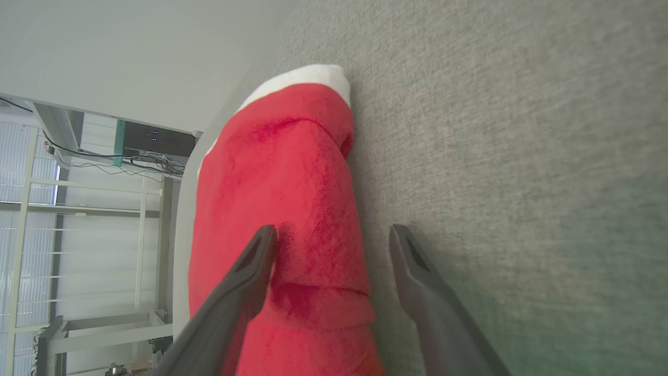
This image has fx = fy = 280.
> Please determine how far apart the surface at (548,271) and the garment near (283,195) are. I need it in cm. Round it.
9 centimetres.
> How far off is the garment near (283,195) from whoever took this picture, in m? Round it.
0.11 metres.
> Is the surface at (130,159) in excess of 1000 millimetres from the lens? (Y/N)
Y.
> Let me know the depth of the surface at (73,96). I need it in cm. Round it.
84 centimetres.
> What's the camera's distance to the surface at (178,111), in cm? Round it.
98 centimetres.
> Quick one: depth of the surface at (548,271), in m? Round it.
0.07 metres.
